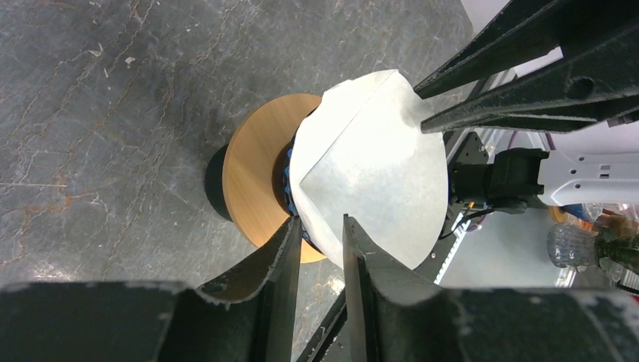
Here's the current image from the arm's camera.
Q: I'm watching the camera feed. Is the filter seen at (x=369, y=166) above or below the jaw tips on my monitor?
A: Above.
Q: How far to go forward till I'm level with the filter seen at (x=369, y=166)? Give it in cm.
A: 4.2 centimeters.
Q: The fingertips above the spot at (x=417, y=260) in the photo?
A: Yes.
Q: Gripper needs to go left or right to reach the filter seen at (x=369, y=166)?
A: Right.
